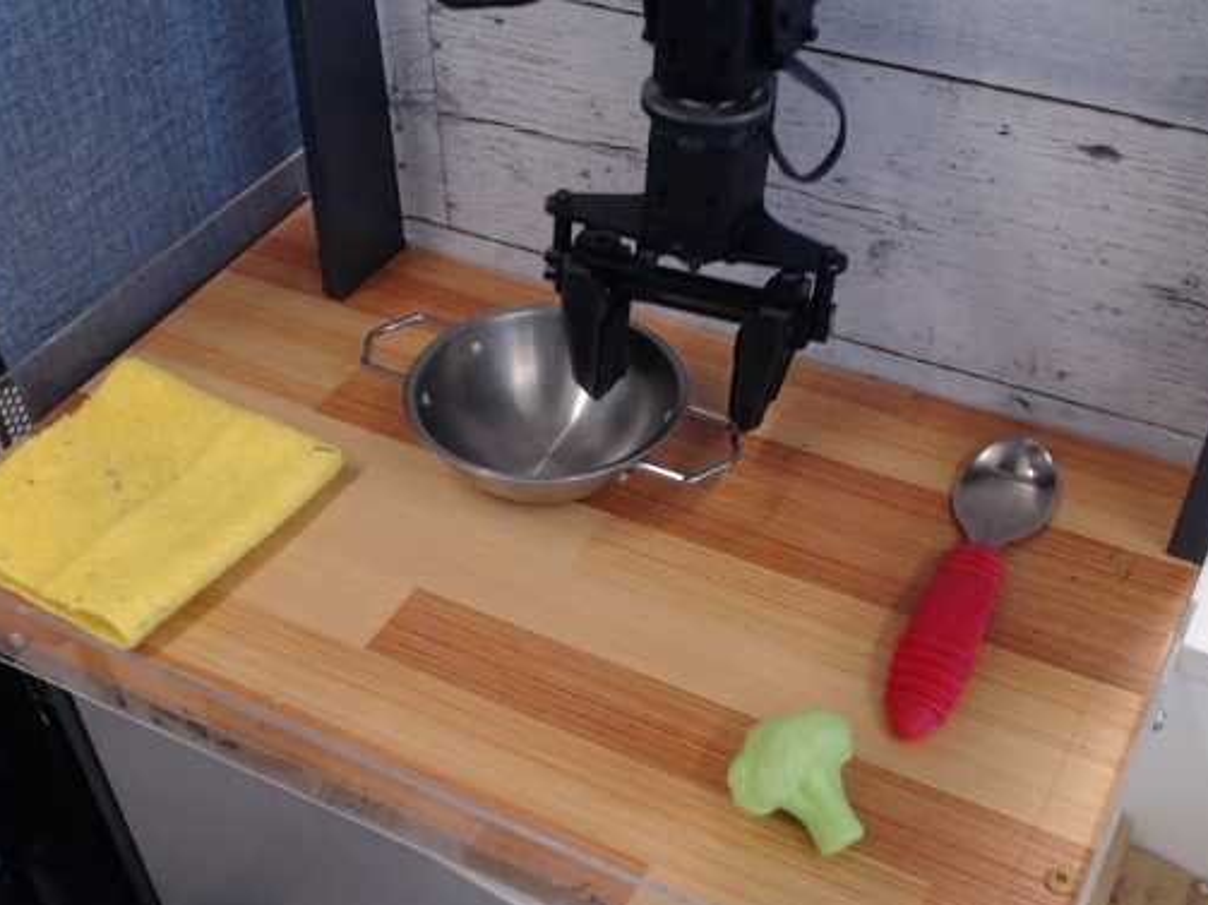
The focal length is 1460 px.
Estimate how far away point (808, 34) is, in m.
0.449
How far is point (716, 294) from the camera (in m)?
0.483
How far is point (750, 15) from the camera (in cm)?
41.7
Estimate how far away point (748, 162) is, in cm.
46.2
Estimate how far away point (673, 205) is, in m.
0.461
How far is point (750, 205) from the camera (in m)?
0.482
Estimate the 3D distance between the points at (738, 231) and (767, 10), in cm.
7.1
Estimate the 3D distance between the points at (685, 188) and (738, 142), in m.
0.023
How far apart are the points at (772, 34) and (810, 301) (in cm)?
9.0
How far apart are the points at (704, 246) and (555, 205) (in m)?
0.054
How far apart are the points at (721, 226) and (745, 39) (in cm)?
5.9
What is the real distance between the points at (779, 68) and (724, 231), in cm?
5.3
